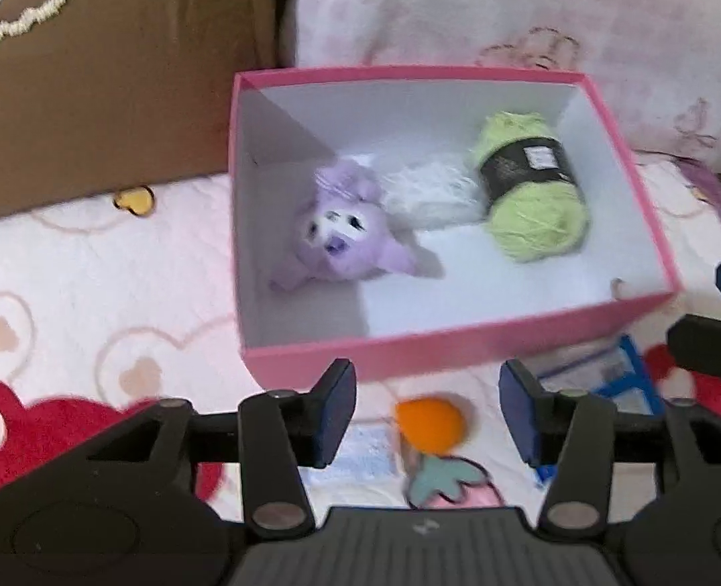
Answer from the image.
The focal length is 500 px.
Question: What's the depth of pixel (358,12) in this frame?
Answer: 311 millimeters

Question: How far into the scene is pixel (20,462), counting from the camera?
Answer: 305 millimeters

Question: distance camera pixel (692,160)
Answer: 451 millimeters

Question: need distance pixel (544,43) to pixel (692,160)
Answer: 252 millimeters

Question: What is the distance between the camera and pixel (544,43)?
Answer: 345 millimeters

